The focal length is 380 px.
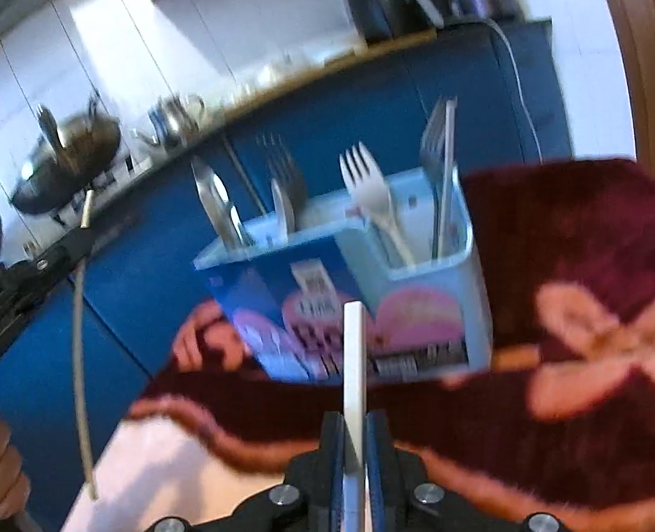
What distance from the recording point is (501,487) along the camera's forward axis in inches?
5.78

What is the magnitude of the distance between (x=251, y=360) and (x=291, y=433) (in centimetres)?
13.8

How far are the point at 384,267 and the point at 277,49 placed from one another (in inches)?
47.44

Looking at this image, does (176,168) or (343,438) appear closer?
(343,438)

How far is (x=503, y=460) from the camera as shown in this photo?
6.24 inches

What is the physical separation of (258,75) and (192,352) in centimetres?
83.8

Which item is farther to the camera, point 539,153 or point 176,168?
point 539,153

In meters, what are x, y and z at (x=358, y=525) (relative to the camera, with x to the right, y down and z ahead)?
(0.009, 0.080, 0.095)

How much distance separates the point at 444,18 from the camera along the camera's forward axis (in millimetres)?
1000

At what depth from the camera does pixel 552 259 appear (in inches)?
10.60

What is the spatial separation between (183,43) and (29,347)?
0.962 m

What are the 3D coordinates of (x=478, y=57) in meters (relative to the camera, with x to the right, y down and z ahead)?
(0.412, -0.621, 0.895)

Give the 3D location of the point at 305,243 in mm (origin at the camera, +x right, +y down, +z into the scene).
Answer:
(-12, -12, 200)

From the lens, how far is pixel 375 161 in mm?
823

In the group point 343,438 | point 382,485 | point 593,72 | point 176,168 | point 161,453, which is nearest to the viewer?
point 382,485

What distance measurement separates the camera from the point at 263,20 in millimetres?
1067

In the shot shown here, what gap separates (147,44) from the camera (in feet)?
3.016

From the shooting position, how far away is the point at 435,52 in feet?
2.703

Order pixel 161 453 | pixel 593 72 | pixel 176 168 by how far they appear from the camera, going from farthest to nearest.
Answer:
pixel 593 72, pixel 176 168, pixel 161 453

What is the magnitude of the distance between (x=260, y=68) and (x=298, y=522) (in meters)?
1.292

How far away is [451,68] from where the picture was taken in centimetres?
86.0

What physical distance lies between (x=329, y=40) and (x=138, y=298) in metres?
1.099

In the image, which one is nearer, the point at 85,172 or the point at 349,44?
the point at 85,172
